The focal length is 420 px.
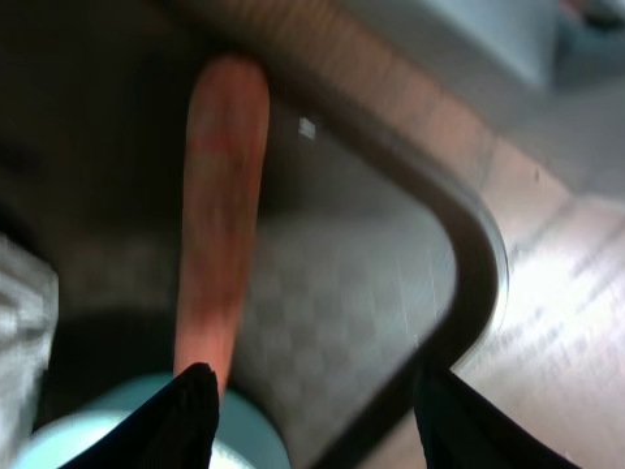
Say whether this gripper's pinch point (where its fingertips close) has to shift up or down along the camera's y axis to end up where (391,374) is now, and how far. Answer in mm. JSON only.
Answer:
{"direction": "down", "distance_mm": 26}

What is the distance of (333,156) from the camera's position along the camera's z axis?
0.16 meters

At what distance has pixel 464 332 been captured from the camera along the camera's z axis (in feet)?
0.56

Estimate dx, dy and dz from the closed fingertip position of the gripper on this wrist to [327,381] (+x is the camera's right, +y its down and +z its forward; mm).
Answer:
(8, 30, 89)

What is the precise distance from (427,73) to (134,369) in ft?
0.58

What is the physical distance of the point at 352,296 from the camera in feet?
0.57

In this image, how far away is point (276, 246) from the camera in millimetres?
173

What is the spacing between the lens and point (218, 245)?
14.2 centimetres

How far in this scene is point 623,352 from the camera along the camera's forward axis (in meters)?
0.17

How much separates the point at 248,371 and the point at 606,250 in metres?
0.15

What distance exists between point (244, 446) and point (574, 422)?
0.14 meters

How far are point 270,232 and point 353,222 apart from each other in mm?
34

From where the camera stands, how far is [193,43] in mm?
158

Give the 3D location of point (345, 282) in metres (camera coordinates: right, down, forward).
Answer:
(0.013, 0.019, 0.173)

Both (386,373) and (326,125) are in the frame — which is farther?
(386,373)

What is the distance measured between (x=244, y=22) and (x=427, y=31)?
0.216ft

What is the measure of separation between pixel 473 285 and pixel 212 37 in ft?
0.45

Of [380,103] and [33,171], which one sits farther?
[33,171]

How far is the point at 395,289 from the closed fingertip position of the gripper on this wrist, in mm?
84

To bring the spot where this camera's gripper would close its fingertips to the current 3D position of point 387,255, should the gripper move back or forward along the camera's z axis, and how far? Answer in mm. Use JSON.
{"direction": "forward", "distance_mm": 73}

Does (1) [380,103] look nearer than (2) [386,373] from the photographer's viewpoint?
Yes

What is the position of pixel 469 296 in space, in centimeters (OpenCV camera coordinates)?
(6.2, 2.4, 16.7)

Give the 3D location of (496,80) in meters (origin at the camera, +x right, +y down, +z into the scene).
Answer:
(0.066, -0.055, 0.151)

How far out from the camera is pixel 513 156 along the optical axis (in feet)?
0.51

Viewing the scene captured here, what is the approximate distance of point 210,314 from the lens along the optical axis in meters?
0.14
